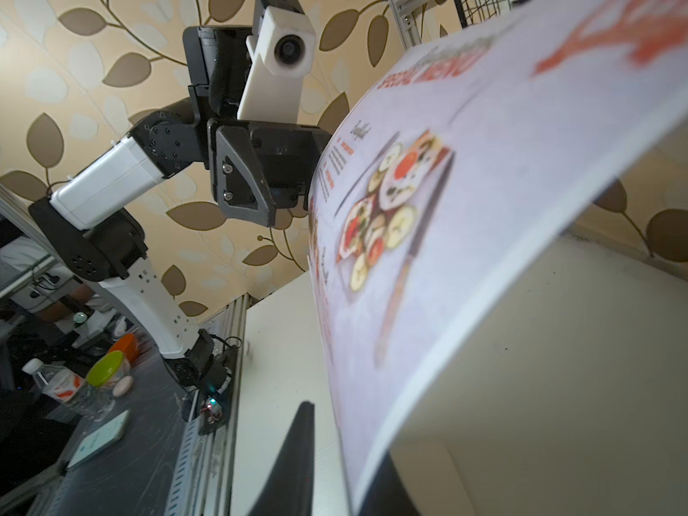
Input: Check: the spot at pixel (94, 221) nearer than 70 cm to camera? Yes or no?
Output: yes
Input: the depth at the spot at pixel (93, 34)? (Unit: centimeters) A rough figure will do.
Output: From where the picture was taken, the spot at pixel (93, 34) is about 60 cm away.
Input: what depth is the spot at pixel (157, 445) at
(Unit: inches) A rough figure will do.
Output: The distance from the camera to the spot at pixel (157, 445) is 25 in.
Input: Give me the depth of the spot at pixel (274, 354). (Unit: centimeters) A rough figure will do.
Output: The range from the camera to the spot at pixel (274, 354) is 66 cm.
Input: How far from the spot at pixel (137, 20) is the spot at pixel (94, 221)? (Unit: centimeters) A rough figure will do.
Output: The Euclidean distance from the spot at pixel (94, 221) to the spot at pixel (137, 20) measures 53 cm.
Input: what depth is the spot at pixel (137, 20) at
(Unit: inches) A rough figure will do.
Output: The distance between the lens and the spot at pixel (137, 20) is 24 in.
